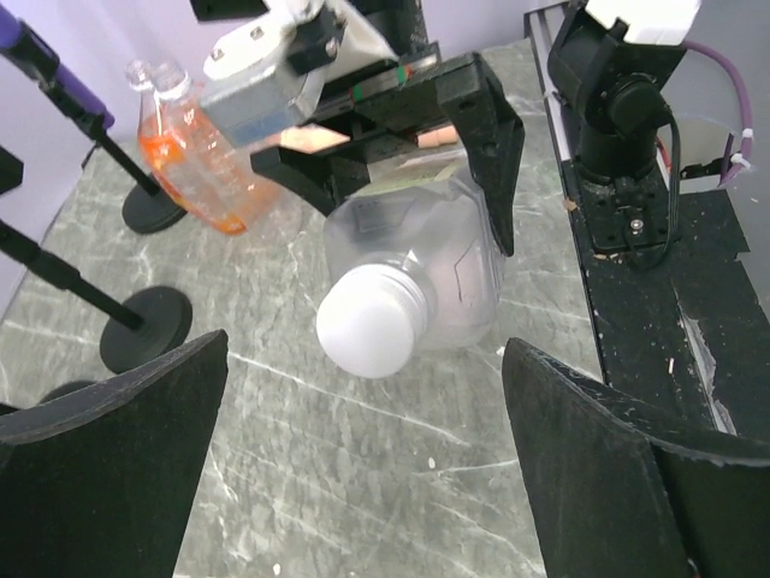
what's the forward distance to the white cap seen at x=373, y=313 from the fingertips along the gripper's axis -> 2.1 cm
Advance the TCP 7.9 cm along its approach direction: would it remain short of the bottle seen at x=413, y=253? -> no
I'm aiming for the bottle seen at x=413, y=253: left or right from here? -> right
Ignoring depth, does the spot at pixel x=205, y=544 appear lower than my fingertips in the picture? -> yes
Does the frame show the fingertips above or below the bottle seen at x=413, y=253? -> below
